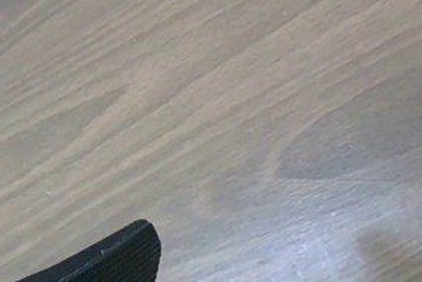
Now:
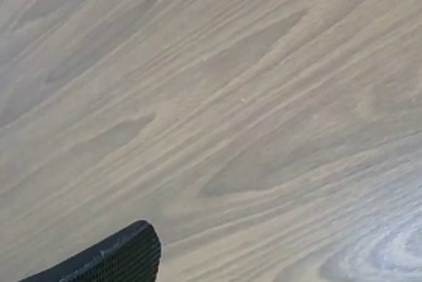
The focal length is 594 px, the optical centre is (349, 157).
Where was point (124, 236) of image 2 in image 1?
on the gripper
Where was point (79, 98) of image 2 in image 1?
out of view
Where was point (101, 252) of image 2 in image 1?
on the gripper
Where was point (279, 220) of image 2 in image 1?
out of view
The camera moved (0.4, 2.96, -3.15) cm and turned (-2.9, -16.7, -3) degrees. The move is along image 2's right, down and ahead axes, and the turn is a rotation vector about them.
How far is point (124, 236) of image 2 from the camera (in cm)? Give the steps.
In image 1: it moves with the camera, so can't triangulate
Estimated depth ≈ 13.3 cm
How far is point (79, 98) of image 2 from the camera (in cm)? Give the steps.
In image 1: out of view, so can't triangulate
Estimated depth ≈ 44.1 cm
